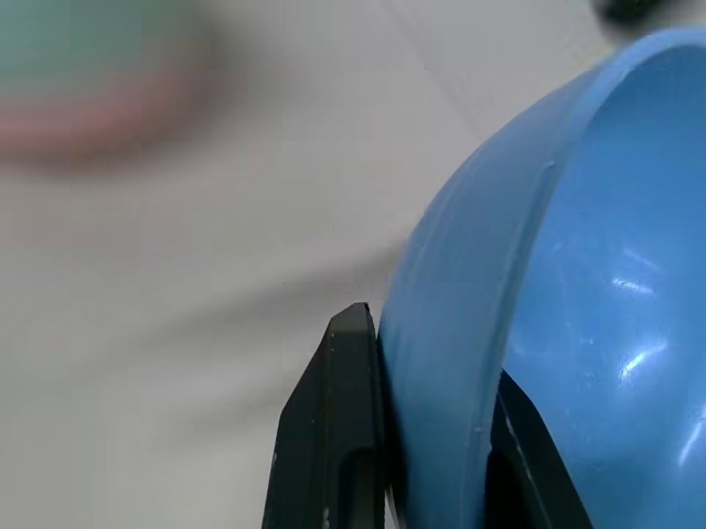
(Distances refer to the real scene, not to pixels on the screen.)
Q: Measure point (x=665, y=315) to point (x=587, y=343), straight line. A rough figure will do.
A: About 0.03 m
Q: Would you say point (x=307, y=276) lies more than 0.14 m from where the camera is? True or false?
A: True
Q: From the camera's point of view, how much farther is point (x=562, y=386) than point (x=340, y=389)? A rough figure will do.
A: About 0.08 m
Q: what depth is point (x=665, y=315) at
A rough figure will do.
A: About 0.15 m
